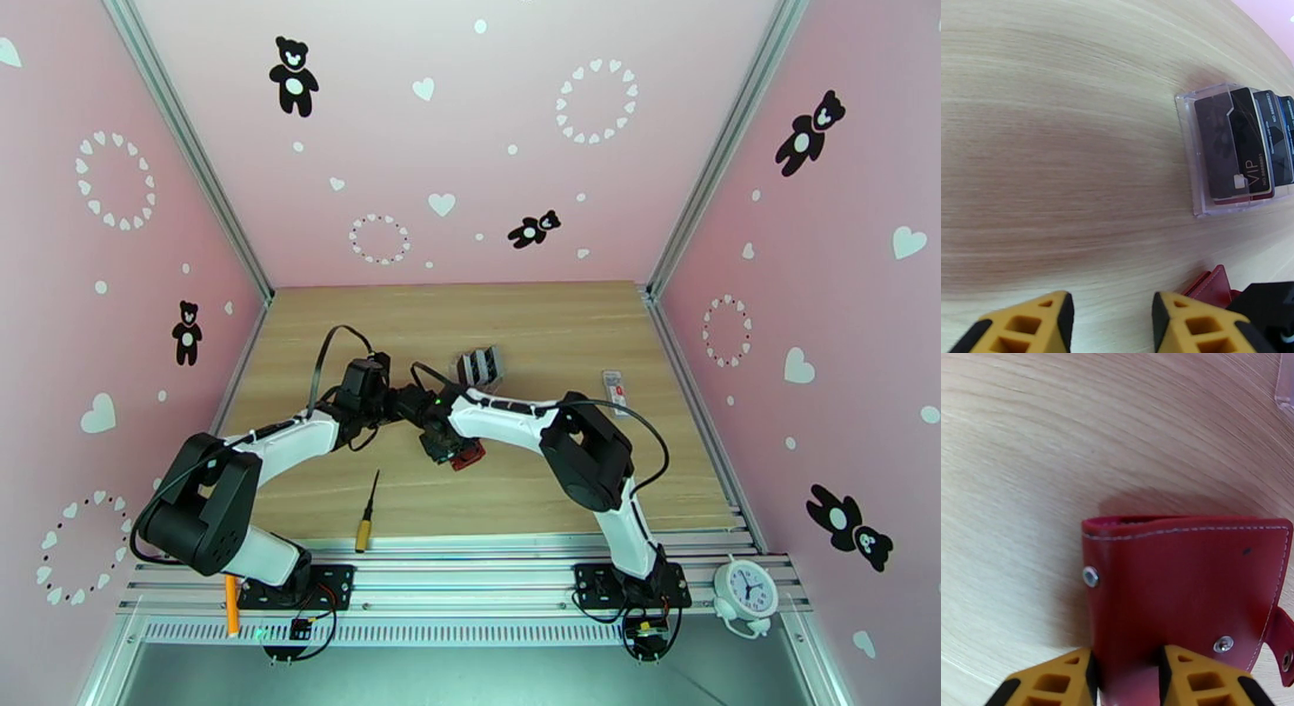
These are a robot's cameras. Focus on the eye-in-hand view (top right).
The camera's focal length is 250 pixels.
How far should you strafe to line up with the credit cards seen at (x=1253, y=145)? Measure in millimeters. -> 111 millimeters right or so.
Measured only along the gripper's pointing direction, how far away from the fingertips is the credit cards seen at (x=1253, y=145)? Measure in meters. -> 0.102 meters or so.
